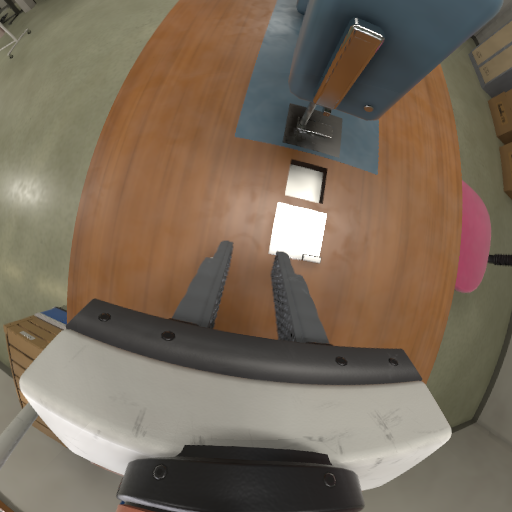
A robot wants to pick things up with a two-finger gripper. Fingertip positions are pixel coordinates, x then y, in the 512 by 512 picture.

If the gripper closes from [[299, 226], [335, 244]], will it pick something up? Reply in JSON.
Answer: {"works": false, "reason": "misses"}

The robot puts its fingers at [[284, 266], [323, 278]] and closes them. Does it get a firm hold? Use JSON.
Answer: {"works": false, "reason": "misses"}

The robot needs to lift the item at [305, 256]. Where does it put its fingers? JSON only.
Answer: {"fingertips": [[305, 272], [313, 244]]}

